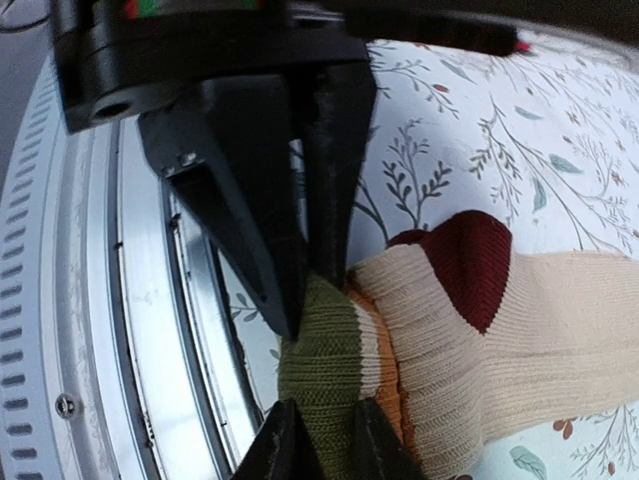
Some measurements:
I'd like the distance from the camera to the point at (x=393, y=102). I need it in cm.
19 cm
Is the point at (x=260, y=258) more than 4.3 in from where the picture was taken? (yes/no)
no
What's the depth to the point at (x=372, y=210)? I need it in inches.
6 in
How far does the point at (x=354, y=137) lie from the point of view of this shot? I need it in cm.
9 cm
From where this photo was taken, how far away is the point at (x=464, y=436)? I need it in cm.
9 cm
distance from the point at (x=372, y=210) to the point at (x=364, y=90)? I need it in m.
0.07 m
